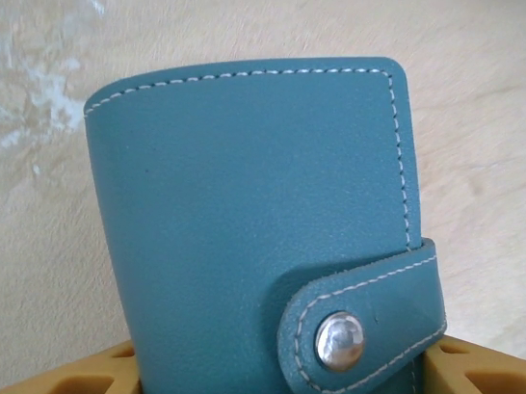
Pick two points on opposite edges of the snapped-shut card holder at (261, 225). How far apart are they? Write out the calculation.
Real span ≈ 5.9 cm
Edge pixels: (118, 288), (420, 236)
Apparent span = √((420 − 118)² + (288 − 236)²) = 306 px
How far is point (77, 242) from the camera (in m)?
0.12
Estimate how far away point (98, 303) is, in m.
0.12
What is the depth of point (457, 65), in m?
0.17
